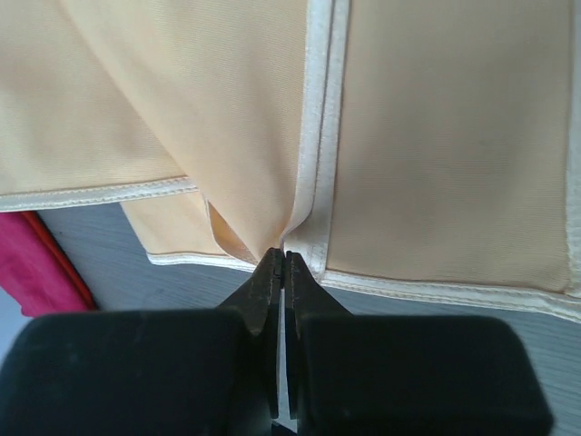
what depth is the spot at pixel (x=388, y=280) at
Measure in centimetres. The depth of the spot at pixel (x=388, y=280) is 13.7cm.
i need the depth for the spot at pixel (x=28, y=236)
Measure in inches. The camera sees the spot at pixel (x=28, y=236) at a depth of 15.7in.
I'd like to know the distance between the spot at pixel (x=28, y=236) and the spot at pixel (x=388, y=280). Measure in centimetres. The spot at pixel (x=28, y=236) and the spot at pixel (x=388, y=280) sit about 42.5cm from each other.
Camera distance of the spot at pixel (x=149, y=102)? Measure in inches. The spot at pixel (x=149, y=102) is at a depth of 6.1in.
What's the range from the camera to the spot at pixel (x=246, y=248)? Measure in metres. The depth of the spot at pixel (x=246, y=248) is 0.174m.
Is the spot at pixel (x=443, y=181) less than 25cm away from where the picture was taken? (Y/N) Y
